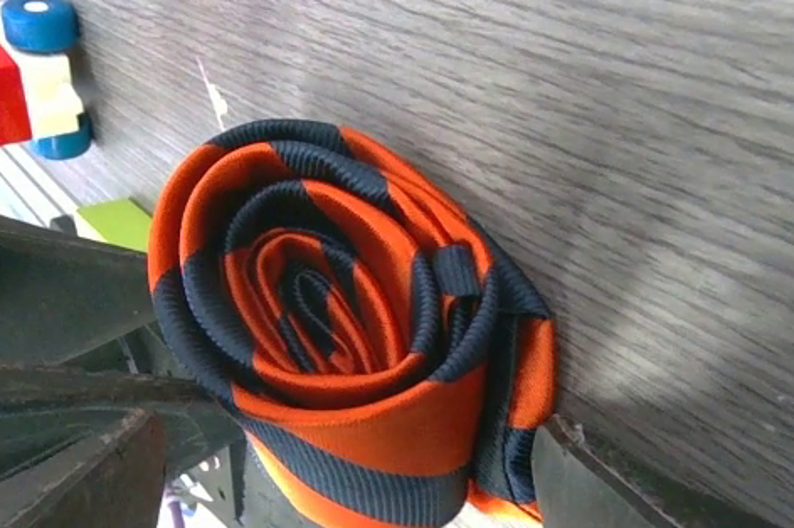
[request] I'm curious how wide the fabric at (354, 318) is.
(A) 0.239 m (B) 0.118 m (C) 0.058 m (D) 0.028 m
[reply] C
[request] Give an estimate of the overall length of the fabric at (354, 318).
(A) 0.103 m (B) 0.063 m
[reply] A
